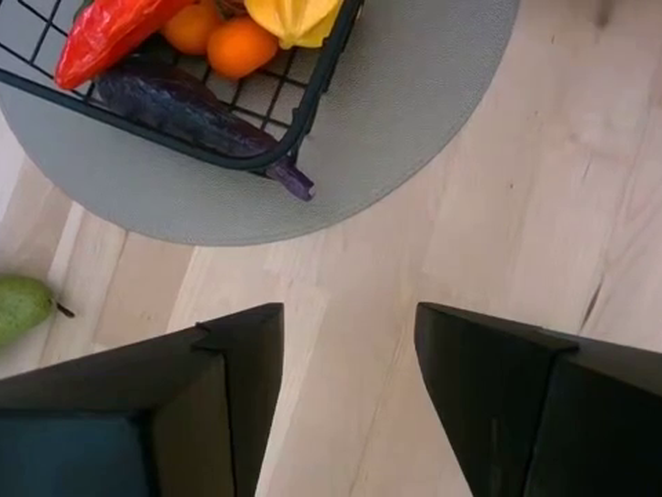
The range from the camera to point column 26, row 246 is 31.6 cm.
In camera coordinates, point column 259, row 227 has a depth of 30.3 cm.
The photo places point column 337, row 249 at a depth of 30.0 cm.
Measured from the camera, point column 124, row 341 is 30.0 cm away.
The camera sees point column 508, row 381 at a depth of 6.9 cm.
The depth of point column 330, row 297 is 29.5 cm.
